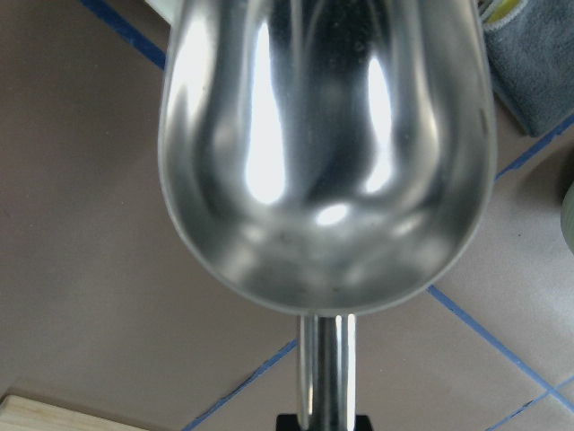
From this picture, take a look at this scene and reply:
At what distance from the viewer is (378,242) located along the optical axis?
0.138 m

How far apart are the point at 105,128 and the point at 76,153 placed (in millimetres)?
29

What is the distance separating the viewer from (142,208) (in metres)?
0.323

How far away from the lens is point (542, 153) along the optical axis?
0.364 m

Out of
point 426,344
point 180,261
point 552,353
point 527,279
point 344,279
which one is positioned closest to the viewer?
point 344,279

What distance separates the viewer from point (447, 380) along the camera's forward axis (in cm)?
53.4

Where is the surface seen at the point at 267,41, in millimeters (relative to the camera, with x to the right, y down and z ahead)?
(-7, -61, 147)

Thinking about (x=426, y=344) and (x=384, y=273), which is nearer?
(x=384, y=273)

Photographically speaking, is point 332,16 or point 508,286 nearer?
point 332,16

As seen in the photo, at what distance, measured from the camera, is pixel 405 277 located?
0.141 meters

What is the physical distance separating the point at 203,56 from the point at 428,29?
0.083 metres

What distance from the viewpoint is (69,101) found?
27.1 cm

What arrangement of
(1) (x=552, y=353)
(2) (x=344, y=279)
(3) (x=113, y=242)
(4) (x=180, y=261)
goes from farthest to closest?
(1) (x=552, y=353), (4) (x=180, y=261), (3) (x=113, y=242), (2) (x=344, y=279)

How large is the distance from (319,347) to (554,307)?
1.609 feet

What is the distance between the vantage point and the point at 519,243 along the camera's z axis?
421 millimetres

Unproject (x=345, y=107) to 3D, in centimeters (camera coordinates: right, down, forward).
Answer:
(2.0, -3.7, 14.5)

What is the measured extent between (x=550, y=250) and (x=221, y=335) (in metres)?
0.352

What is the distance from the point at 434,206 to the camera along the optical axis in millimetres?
145

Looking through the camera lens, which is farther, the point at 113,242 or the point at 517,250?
the point at 517,250

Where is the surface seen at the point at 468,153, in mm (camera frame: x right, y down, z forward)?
(65, -22, 149)

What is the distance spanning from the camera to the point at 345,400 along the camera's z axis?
113 mm

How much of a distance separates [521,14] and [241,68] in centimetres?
23.8

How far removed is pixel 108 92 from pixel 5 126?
7.1 centimetres
